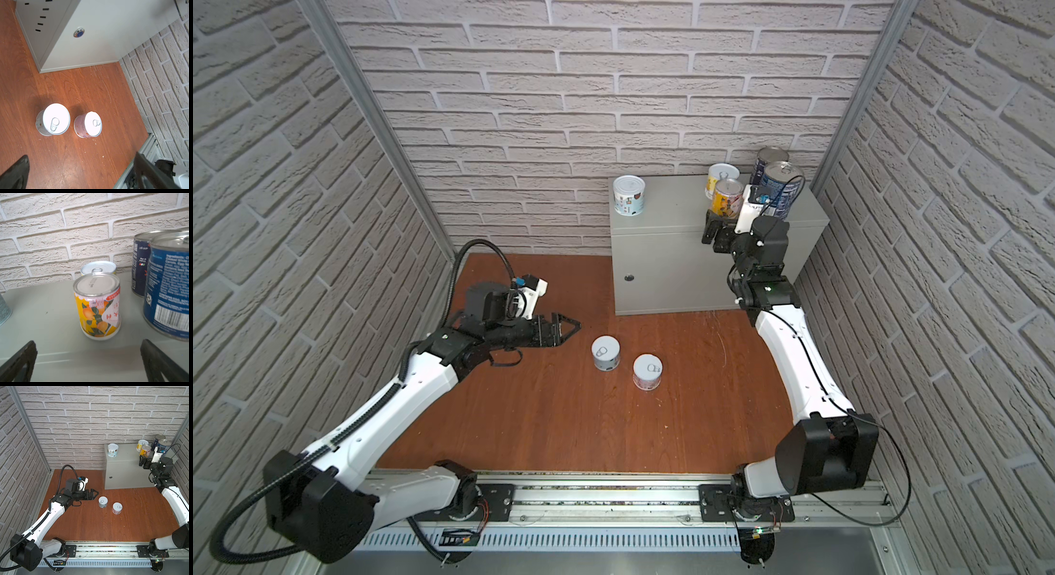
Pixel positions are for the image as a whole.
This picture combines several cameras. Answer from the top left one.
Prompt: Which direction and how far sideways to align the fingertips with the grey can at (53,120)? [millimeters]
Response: Something like 69 millimeters to the left.

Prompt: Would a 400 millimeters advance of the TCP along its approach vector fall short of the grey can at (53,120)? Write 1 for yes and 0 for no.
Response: 0

